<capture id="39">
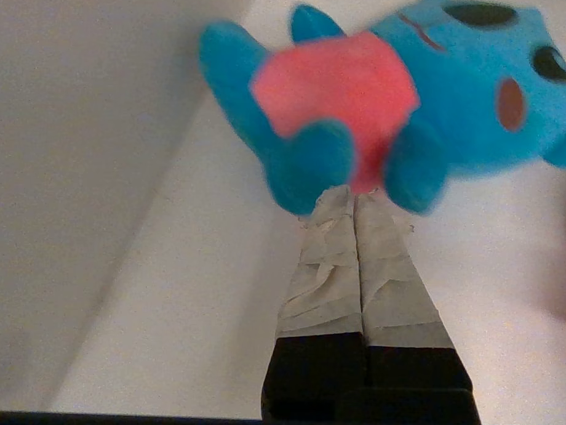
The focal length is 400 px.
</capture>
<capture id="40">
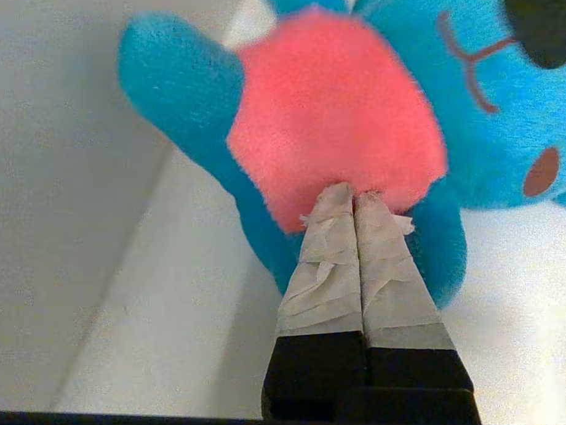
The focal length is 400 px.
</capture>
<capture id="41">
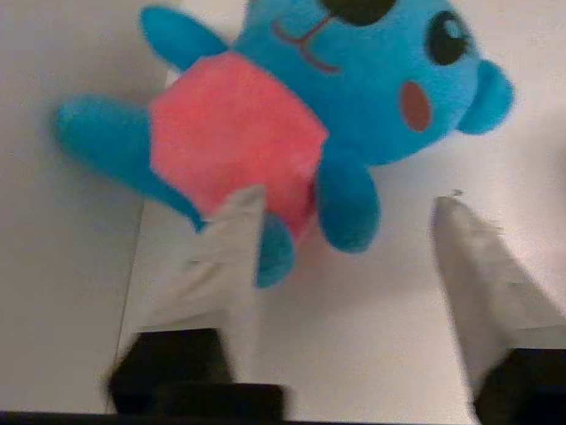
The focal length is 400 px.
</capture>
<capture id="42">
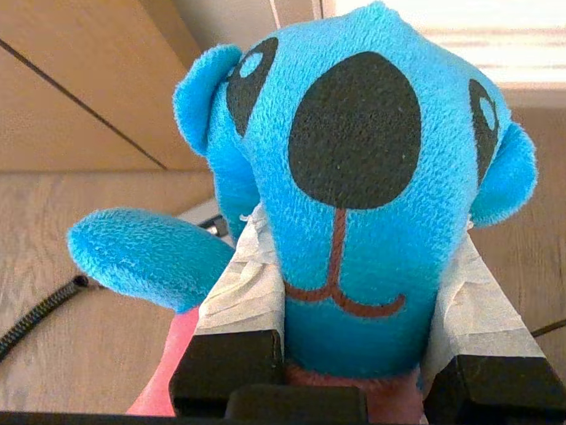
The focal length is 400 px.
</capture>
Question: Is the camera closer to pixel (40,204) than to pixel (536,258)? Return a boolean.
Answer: False

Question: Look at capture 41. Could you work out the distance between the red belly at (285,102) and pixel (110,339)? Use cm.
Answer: Approx. 15.2 cm.

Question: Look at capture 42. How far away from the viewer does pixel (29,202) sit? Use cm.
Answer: Approx. 76.9 cm.

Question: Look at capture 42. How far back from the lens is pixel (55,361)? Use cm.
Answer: Approx. 68.9 cm.

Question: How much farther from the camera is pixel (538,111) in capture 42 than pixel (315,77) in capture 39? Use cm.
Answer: 48.8 cm.

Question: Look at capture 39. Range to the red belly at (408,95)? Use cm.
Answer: Approx. 16.5 cm.

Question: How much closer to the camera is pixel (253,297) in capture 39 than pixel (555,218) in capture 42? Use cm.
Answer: 39.6 cm.

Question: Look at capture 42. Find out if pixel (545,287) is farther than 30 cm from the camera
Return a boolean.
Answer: True

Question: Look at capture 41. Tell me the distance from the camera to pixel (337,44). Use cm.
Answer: Approx. 16.9 cm.

